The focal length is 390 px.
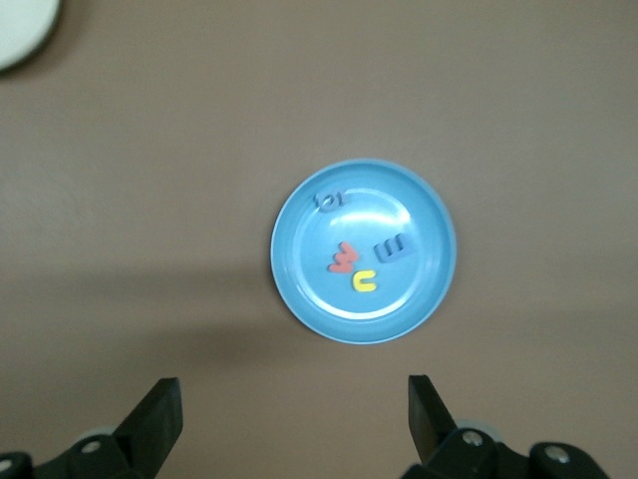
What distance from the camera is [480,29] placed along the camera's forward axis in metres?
0.43

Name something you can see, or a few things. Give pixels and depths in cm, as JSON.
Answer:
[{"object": "cream-beige plate", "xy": [20, 31], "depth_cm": 40.2}, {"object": "blue plate", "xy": [419, 289], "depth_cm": 42.7}]

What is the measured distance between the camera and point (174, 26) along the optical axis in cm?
41.5

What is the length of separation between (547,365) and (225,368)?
373 millimetres

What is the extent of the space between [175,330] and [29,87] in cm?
30.6

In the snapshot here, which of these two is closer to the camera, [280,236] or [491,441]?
[491,441]

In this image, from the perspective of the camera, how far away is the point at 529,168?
0.44m

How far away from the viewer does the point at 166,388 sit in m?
0.14

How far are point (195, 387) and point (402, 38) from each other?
17.84 inches

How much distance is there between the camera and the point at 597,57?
43.7 centimetres

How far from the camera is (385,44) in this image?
42.6cm

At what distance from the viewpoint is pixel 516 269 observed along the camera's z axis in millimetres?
442

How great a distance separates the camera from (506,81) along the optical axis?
0.43m

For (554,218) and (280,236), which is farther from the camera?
(554,218)

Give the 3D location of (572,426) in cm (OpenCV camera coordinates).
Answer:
(29.7, 21.9, 45.2)

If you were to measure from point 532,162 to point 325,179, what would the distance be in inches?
9.44

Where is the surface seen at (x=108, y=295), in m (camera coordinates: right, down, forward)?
(-0.235, 0.060, 0.422)
